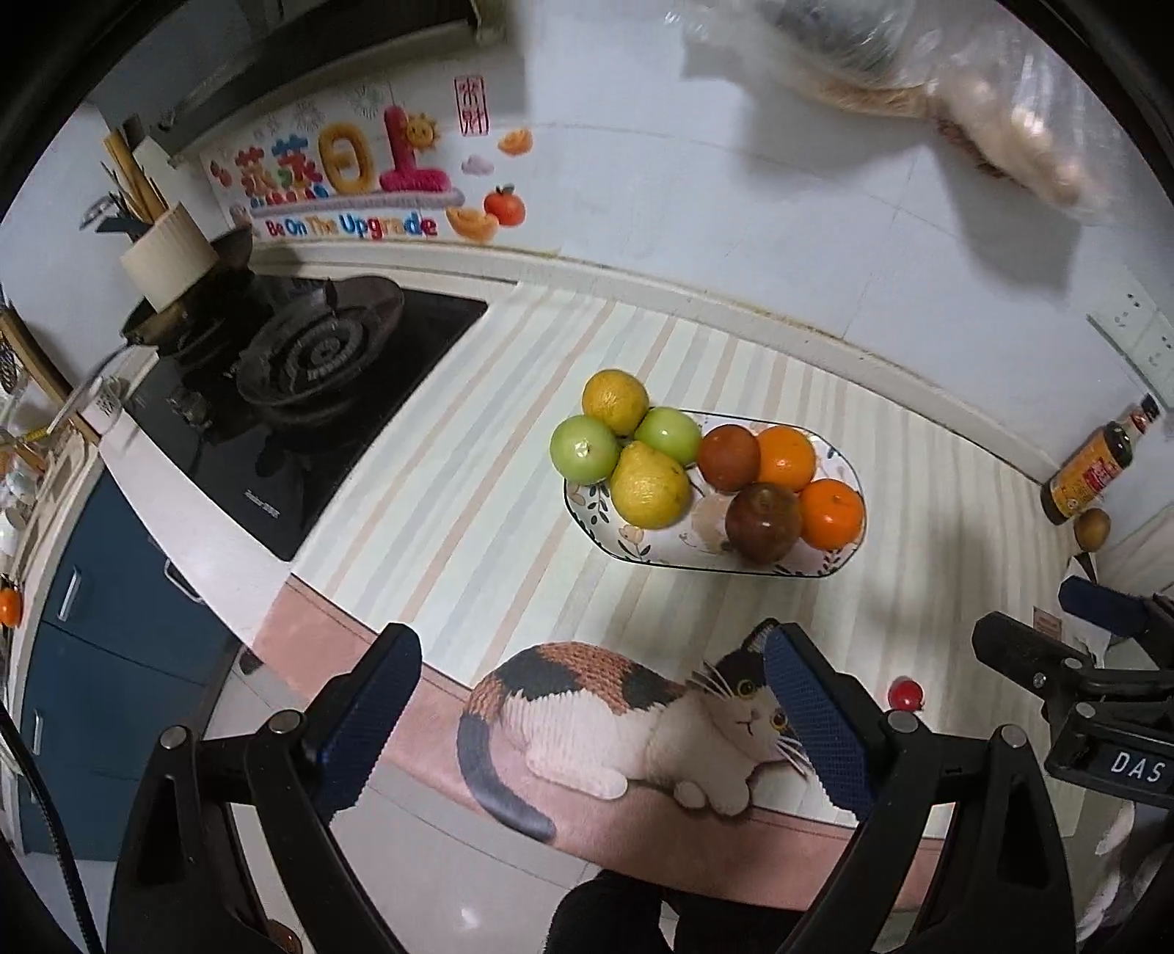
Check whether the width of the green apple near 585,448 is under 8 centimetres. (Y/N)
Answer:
Y
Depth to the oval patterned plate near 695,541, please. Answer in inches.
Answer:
14.4 inches
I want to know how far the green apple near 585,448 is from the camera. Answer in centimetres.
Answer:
32.9 centimetres
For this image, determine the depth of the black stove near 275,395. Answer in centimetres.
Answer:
43.6 centimetres
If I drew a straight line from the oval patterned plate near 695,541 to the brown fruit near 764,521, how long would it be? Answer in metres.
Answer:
0.067 metres
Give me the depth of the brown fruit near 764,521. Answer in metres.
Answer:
0.317 metres
